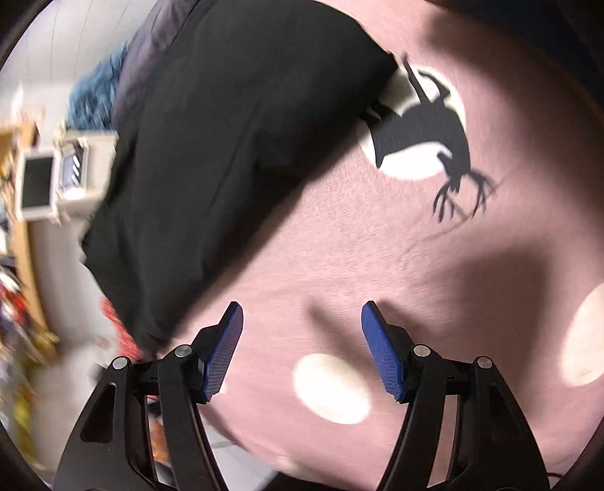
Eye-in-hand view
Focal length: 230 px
A string stretched from the spot at (324,291) to the spot at (342,301) would measure 1.1 centimetres.
From the viewpoint of this photo, the spot at (401,305) is 9.1 centimetres away.
Between the spot at (324,99) and the spot at (286,331), the distance is 12.7 centimetres.
The spot at (355,290) sits 10.4 centimetres from the camera.
A straight line from the spot at (251,352) to the spot at (401,305) would be 12.0 centimetres long.
With the spot at (324,291) set to zero depth, the spot at (251,352) sits at 4.5 centimetres.
